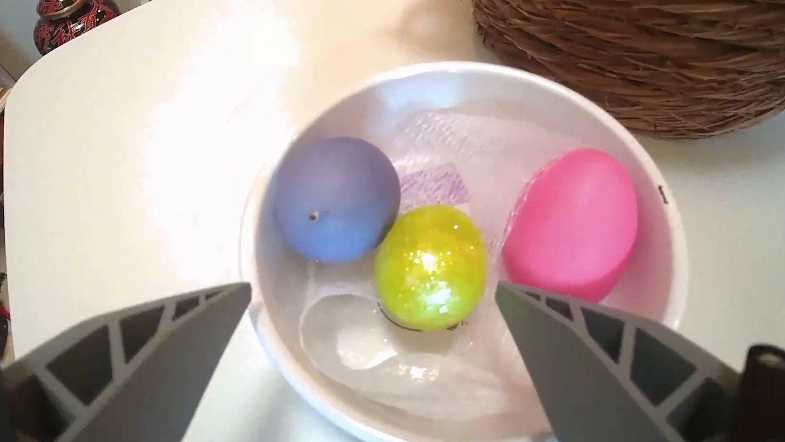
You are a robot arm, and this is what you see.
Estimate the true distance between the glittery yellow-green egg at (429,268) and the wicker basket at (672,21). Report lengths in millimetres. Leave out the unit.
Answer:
130
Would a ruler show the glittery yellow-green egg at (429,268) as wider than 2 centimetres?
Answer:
Yep
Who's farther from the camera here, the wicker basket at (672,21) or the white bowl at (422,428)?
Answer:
wicker basket
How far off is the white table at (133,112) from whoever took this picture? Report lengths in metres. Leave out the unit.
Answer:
0.258
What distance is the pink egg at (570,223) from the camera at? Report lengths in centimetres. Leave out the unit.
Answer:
13.7
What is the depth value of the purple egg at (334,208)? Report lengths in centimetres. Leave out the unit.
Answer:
14.0
